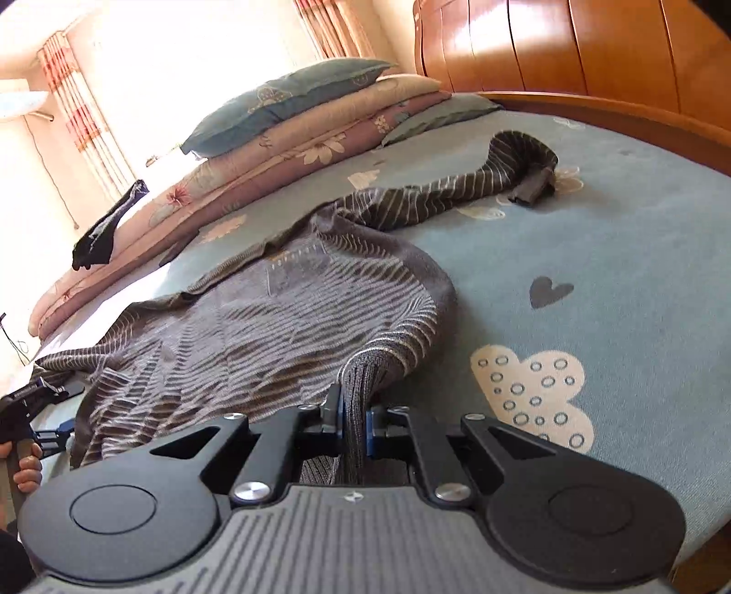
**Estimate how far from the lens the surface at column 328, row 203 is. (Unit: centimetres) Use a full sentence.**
From the lens, the surface at column 328, row 203 is about 54.3 centimetres away.

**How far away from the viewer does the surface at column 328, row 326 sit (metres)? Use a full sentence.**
The surface at column 328, row 326 lies at roughly 0.313 metres from the camera.

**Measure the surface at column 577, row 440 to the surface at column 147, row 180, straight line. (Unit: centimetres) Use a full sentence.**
Going straight from the surface at column 577, row 440 to the surface at column 147, row 180 covers 289.8 centimetres.

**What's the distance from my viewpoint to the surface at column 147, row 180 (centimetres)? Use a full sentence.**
The surface at column 147, row 180 has a depth from the camera of 217.4 centimetres.

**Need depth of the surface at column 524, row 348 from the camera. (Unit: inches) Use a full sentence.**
Looking through the camera, the surface at column 524, row 348 is about 8.6 inches away.

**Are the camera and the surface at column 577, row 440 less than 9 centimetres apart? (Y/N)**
N

